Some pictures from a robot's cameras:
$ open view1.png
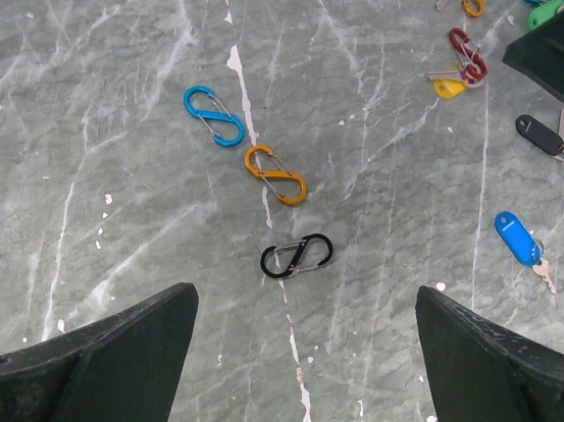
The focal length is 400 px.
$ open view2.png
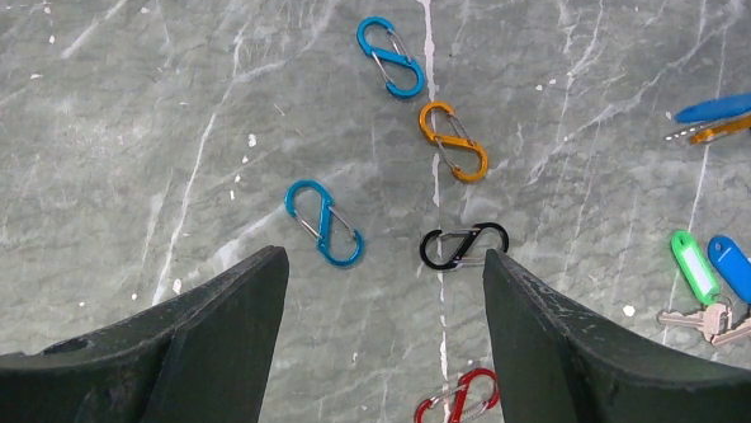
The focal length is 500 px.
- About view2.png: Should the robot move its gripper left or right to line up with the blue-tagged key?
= right
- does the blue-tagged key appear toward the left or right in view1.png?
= right
